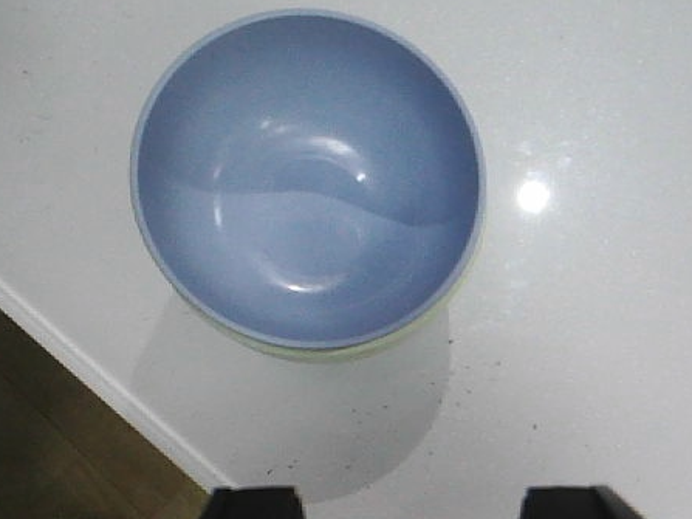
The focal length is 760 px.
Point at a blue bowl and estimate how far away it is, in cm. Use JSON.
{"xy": [308, 171], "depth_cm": 35.1}
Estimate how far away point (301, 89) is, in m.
0.33
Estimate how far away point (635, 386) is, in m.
0.34
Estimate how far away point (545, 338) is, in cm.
34.9
